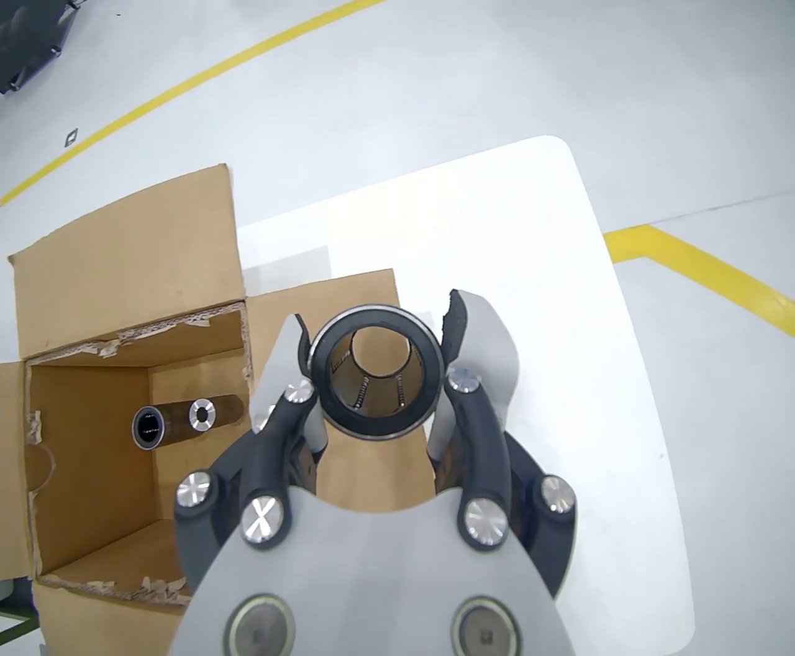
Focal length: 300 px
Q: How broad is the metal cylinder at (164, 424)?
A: 4.8 cm
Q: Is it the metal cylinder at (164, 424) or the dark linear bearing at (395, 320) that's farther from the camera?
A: The metal cylinder
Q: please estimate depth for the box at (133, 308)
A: 25.5 cm
